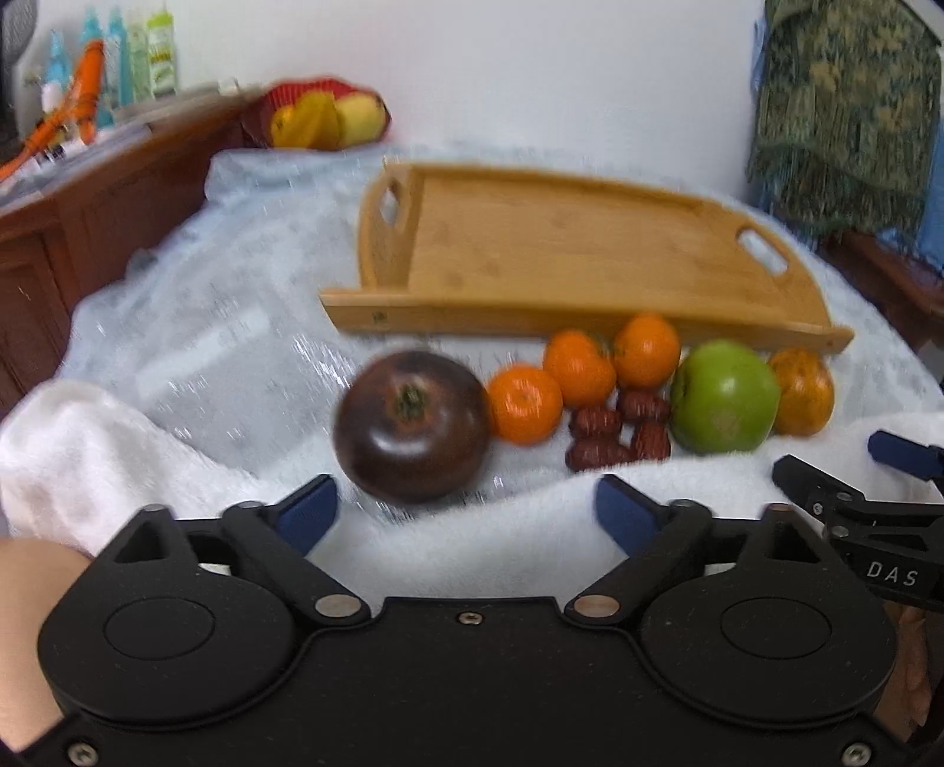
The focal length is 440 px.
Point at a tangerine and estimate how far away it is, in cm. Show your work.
Location: (525, 397)
Opposite edges: (519, 364), (533, 444)
Size in the image = √((533 − 519)² + (444 − 364)²) = 81 px
Real size ≈ 3.6 cm
Depth = focal length × real size / size in the image = 440 × 3.6 / 81 = 19.6 cm
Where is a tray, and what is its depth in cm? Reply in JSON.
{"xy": [479, 251], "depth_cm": 30.4}
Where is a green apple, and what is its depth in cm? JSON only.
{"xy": [725, 392], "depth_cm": 17.4}
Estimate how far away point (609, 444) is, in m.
0.185
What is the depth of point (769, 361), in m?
0.213
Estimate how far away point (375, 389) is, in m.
0.164
